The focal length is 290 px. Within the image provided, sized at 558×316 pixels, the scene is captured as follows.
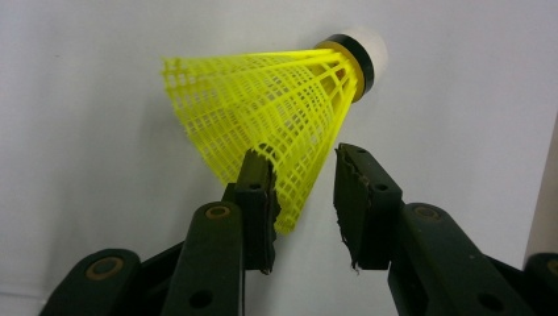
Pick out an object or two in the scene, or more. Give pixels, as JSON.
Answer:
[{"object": "yellow mesh skirt", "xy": [263, 119]}]

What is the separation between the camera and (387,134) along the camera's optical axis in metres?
0.135

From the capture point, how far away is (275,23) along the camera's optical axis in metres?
0.124

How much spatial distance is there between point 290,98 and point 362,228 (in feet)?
0.132

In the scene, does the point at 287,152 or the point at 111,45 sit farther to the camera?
the point at 111,45

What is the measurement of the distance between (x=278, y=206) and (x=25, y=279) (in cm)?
10.9

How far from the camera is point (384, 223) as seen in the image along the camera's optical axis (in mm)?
73

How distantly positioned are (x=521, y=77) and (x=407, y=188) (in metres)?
0.085

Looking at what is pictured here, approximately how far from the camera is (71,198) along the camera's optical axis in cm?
11.3

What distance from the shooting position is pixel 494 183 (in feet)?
0.478

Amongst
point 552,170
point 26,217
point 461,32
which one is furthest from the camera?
point 552,170

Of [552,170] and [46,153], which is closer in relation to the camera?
[46,153]

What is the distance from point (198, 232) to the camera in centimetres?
6.2

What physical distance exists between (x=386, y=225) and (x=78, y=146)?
11.6 centimetres

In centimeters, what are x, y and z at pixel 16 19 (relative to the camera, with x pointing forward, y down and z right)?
(10.7, -5.3, -9.9)

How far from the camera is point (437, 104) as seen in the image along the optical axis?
0.139 metres

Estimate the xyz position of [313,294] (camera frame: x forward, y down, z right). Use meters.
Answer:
(0.132, 0.063, 0.016)

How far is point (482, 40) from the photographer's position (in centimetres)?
14.2
